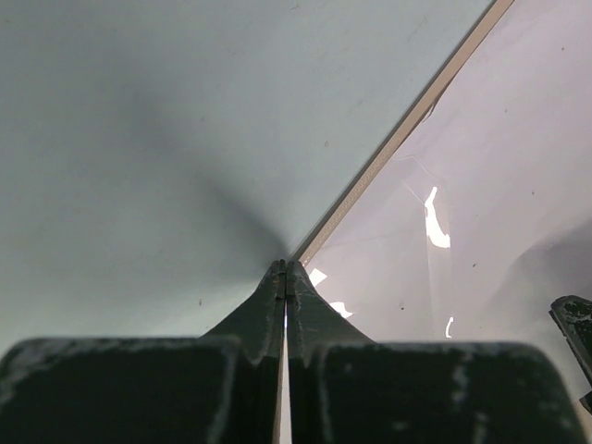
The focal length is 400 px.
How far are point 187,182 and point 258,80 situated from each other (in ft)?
0.124

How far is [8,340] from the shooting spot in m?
0.115

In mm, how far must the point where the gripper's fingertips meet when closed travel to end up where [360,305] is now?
46

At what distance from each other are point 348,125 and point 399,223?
5.2cm

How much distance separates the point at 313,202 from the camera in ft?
0.475

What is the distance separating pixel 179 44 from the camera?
0.106 meters

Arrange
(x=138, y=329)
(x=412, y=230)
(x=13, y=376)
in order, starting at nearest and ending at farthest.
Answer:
(x=13, y=376) < (x=138, y=329) < (x=412, y=230)

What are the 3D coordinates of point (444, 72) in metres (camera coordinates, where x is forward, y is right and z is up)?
(0.149, 0.056, 0.056)

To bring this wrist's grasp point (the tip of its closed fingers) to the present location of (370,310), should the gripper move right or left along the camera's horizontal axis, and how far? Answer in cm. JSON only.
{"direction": "right", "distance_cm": 3.7}

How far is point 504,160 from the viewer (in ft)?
0.602

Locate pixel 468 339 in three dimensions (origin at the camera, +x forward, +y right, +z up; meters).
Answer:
(0.228, 0.099, -0.067)

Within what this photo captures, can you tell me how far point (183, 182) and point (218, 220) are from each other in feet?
0.058

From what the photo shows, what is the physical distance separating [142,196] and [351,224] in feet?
0.260

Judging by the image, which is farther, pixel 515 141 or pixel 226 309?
pixel 515 141

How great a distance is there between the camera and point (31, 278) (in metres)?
0.112

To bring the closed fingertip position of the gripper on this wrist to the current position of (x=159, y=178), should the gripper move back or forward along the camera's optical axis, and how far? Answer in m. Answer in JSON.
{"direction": "back", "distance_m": 0.032}

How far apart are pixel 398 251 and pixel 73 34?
0.140m

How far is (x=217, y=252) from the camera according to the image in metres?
0.136

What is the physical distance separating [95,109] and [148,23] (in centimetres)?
2.6

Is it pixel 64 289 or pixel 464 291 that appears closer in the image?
pixel 64 289

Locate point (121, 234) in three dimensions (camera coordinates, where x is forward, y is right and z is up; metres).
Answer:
(0.118, -0.052, -0.004)

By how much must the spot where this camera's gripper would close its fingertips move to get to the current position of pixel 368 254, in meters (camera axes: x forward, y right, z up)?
(0.018, 0.034, 0.005)

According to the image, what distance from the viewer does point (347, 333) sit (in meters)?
0.084

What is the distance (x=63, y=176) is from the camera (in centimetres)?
10.5

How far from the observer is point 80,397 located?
0.031 meters

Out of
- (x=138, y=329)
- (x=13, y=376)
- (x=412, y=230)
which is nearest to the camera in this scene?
(x=13, y=376)

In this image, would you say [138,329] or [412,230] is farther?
[412,230]
